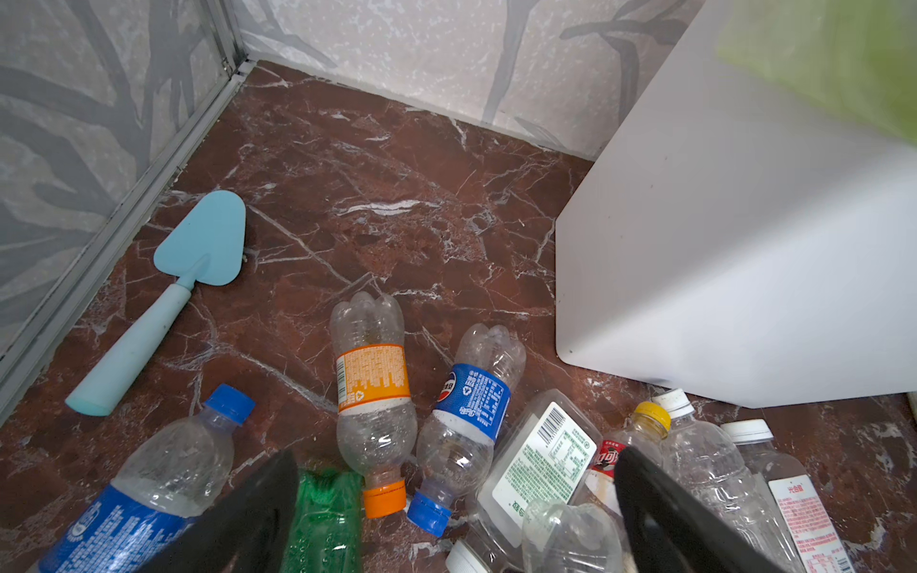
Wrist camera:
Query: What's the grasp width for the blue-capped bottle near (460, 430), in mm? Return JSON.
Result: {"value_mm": 56}
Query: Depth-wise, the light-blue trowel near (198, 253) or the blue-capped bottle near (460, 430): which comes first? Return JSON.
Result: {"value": "blue-capped bottle"}
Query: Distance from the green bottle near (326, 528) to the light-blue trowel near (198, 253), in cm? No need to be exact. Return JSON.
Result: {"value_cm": 26}
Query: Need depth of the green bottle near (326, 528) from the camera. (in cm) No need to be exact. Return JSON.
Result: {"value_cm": 21}
